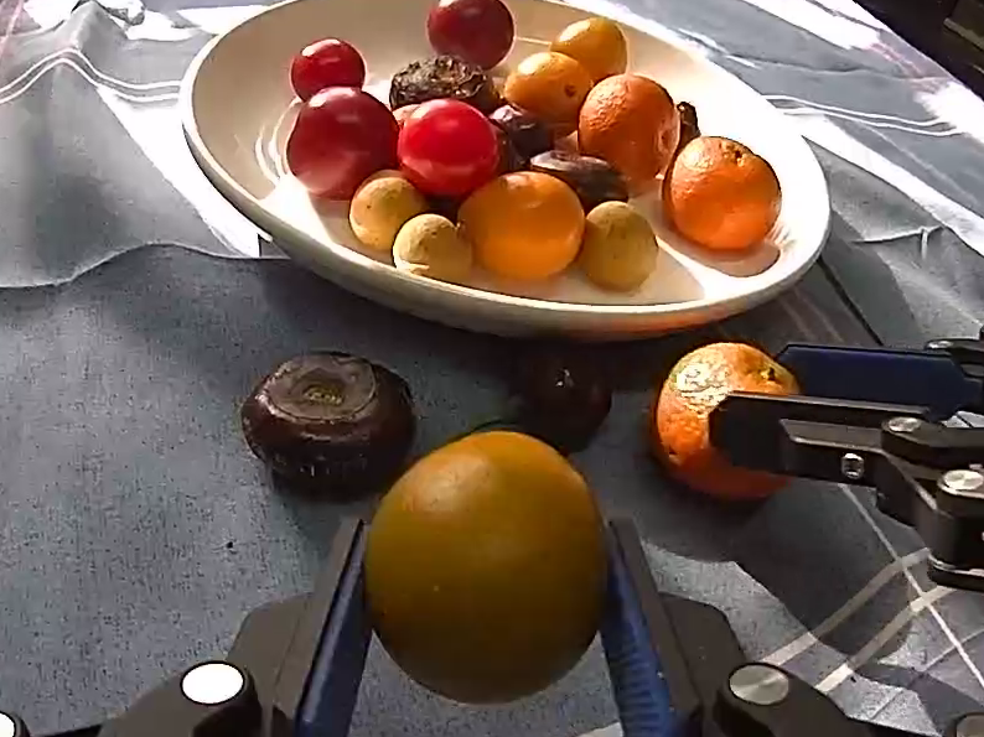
> Which image direction, left or right, takes a centred tool toward the red fruit near [342, 135]?
left
> Which side of the orange near [522, 224], left or right, should a spoon go if it must sit between the orange near [522, 224] and the red fruit near [342, 135] in the picture?
left
> Suppose a robot must pull the plate near [239, 108], not push it, so it ends up further off-centre in the image. Which side of the plate near [239, 108] should the gripper hold, left or right?
left
